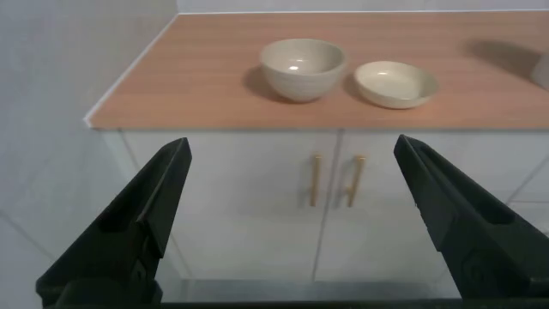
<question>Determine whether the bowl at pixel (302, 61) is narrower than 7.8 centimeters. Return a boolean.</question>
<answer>false</answer>
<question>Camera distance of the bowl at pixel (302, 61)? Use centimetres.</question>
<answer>48.9 centimeters</answer>
